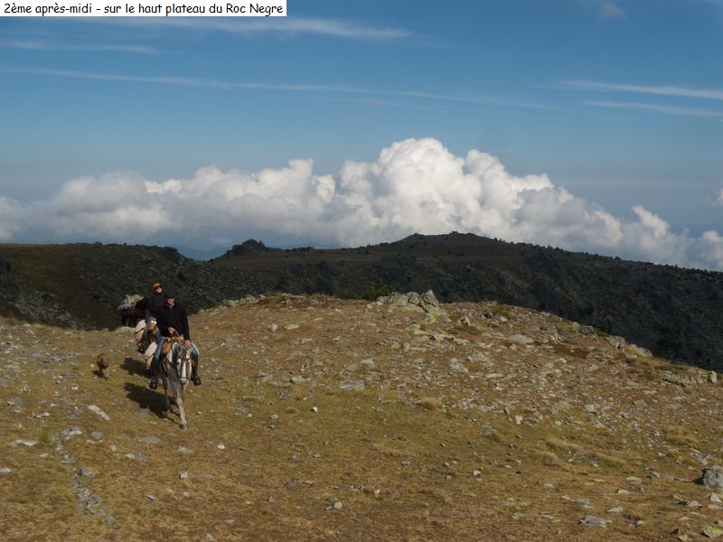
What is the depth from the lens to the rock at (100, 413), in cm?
1210.0
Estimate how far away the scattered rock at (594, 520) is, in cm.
680.0
